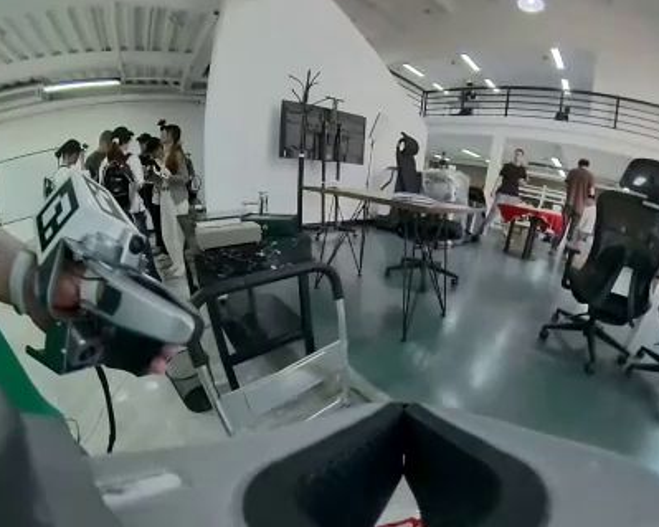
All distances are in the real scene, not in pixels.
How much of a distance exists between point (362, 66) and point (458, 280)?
11.239 ft

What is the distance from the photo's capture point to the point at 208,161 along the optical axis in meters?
2.601

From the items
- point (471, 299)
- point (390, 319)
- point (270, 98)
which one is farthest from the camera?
point (270, 98)

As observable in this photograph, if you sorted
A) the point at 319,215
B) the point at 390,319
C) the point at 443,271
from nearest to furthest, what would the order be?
the point at 390,319, the point at 443,271, the point at 319,215

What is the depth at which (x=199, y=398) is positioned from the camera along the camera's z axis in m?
1.229

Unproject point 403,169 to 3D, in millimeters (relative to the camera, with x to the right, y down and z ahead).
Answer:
(551, -752, 1847)

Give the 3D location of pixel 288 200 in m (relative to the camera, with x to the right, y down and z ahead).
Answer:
(-0.546, -0.805, 3.304)

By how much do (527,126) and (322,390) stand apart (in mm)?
6267

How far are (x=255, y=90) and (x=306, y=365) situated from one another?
3031 millimetres

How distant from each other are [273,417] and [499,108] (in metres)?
6.861

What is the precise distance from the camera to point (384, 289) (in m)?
1.936

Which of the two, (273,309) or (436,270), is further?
(436,270)

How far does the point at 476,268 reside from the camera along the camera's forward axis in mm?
2395

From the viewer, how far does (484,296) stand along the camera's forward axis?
176.1 cm

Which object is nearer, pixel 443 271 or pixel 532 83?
pixel 443 271

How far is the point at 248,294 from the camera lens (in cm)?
175.4

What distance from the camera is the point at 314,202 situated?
3537 millimetres

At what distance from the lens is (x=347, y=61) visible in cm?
311.2

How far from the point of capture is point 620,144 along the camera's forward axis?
2.510 metres

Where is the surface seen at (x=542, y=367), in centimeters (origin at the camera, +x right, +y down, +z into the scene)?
(110.9, 56.4, 94.0)

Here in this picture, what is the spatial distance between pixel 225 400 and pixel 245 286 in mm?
345

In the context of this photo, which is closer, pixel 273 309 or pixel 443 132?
pixel 273 309

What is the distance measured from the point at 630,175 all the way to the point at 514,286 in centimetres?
155.7
